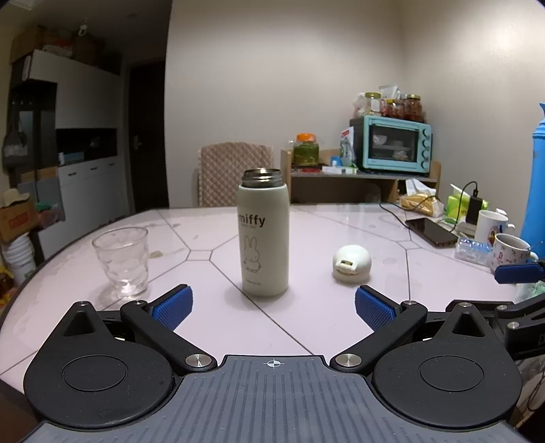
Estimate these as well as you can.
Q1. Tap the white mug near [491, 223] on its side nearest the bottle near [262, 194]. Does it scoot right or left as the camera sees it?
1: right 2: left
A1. 1: right

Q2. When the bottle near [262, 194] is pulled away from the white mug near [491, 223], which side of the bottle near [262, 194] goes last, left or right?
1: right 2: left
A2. 1: right

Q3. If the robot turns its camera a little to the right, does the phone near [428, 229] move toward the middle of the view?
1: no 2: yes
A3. 2: yes

